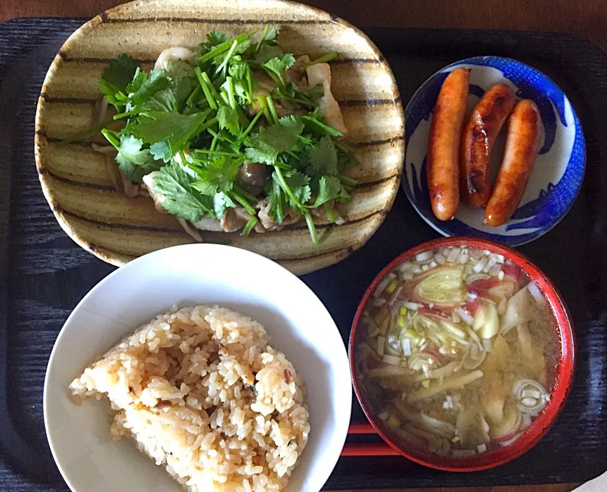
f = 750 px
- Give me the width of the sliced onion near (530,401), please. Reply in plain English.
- The sliced onion near (530,401) is approximately 1.7 centimeters in width.
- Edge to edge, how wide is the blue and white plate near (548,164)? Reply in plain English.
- In reality, the blue and white plate near (548,164) is 10.9 centimeters wide.
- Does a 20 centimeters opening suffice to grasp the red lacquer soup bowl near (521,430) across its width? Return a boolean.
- true
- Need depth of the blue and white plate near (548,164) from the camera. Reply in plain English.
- Judging by eye, the blue and white plate near (548,164) is 43.3 centimeters from the camera.
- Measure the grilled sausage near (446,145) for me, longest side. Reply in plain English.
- The longest side of the grilled sausage near (446,145) is approximately 8.4 centimeters.
